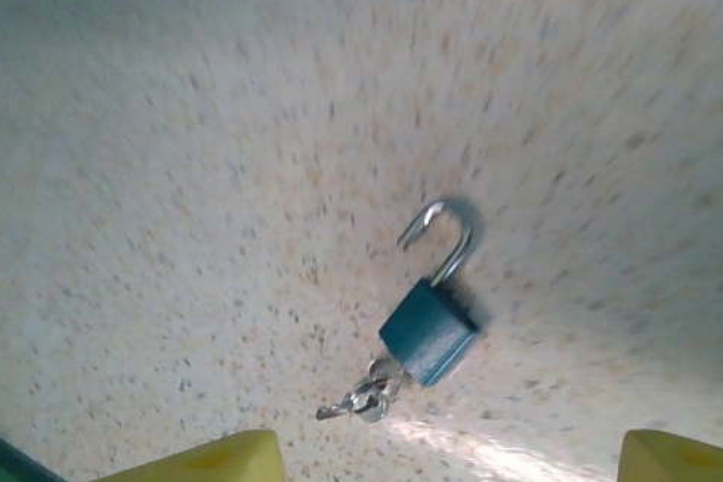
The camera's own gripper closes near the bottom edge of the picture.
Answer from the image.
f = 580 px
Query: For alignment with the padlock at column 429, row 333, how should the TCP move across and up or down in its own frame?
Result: 0.006 m left; 0.028 m down
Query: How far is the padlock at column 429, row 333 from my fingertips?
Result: ~0.082 m
